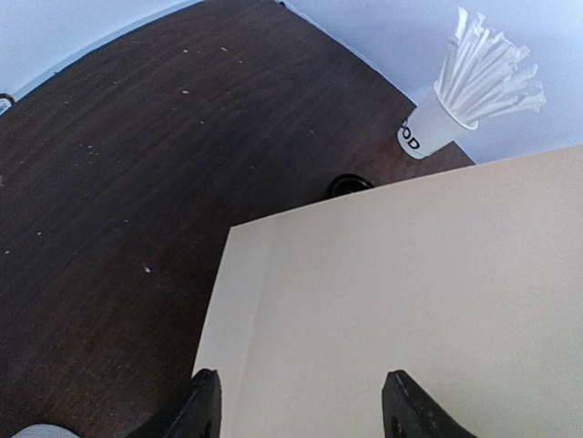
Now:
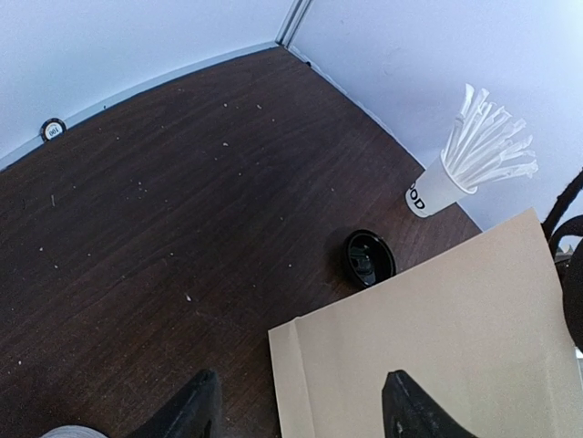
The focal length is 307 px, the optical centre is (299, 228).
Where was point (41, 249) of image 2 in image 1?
out of view
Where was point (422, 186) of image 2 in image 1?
[415, 123]
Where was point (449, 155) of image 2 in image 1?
[444, 86]
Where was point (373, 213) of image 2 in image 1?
[360, 155]
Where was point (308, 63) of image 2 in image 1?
[281, 3]
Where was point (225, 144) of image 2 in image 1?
[185, 92]
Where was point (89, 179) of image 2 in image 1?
[37, 151]
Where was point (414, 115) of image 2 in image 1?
[402, 49]
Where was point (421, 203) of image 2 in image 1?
[415, 143]
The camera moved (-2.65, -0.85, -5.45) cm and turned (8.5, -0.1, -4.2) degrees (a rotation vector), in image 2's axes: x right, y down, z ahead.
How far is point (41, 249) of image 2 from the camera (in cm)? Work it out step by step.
Match in image 1: out of view, so can't triangulate
Depth by eye ≈ 25.1 cm
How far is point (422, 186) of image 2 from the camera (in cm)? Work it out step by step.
Match in image 1: (415, 123)
Lens distortion: too large to triangulate
Depth by eye ≈ 49.0 cm
